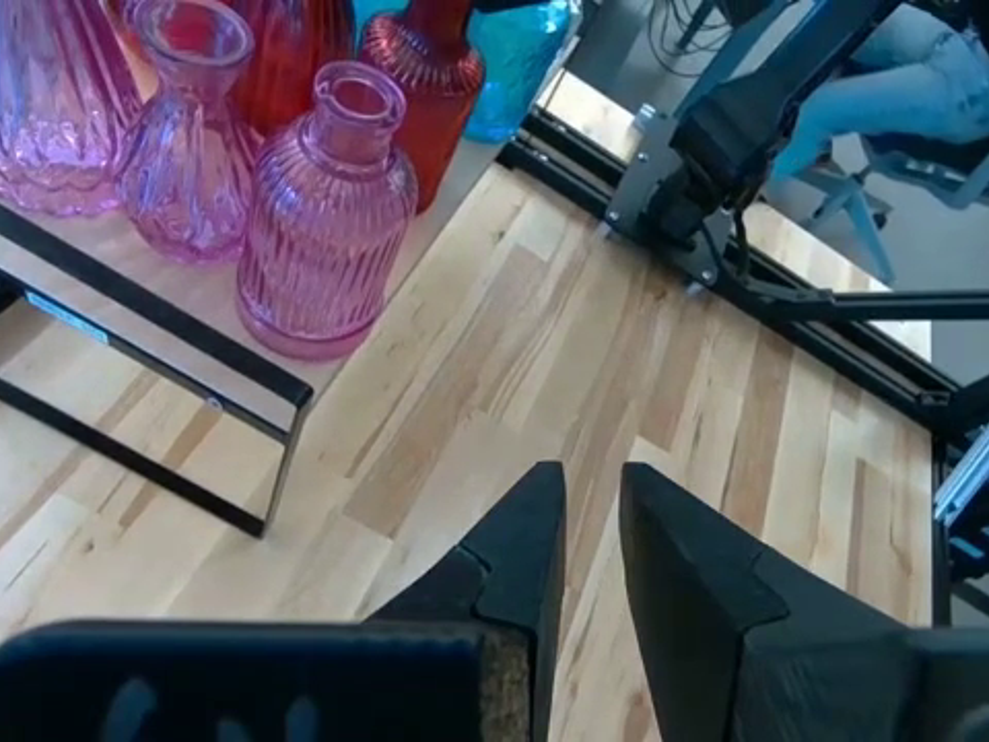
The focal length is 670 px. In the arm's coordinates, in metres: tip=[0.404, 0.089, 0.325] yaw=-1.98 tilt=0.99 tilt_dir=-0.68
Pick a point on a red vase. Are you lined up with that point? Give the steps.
Red vase: pixel (415, 40)
Spot straight below the gripper: (333, 720)
Error right in the image ≈ -0.037 m, after correcting for the viewing angle (in raw pixels, the point is right of the landing spot)
Error up in the image ≈ 0.236 m
Image right, in the arm's axes = (cos(yaw), sin(yaw)) = (cos(-1.98), sin(-1.98)) = (-0.398, -0.917)
Image up, in the arm's axes = (-sin(yaw), cos(yaw)) = (0.917, -0.398)
Move = error right * image right + error up * image up = -0.037 * (-0.398, -0.917) + 0.236 * (0.917, -0.398) = (0.231, -0.060) m
Goal = tip + move = (0.404, 0.089) + (0.231, -0.060) = (0.635, 0.029) m
Length of the move = sqrt(0.231^2 + (-0.060)^2) = 0.239 m
Lined up (within 0.02 m)? 0.239 >= 0.02, so no
